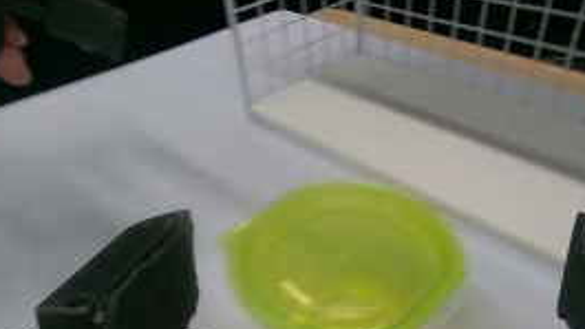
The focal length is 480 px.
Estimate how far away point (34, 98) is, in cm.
49.7
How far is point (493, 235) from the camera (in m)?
0.304
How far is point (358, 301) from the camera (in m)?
0.206
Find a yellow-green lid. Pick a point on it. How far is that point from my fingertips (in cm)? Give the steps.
Where the fingertips would meet: pixel (368, 246), depth ≈ 11.2 cm
Yellow-green lid: pixel (345, 257), depth ≈ 22.9 cm
Forward = object depth - fingertip depth = 22.9 - 11.2 = 11.7 cm
Right of the fingertips ≈ -0.2 cm
Down from the fingertips ≈ 1.2 cm
Total distance = √(forward² + right² + down²) = √(11.7² + (-0.2)² + 1.2²) = 11.8 cm
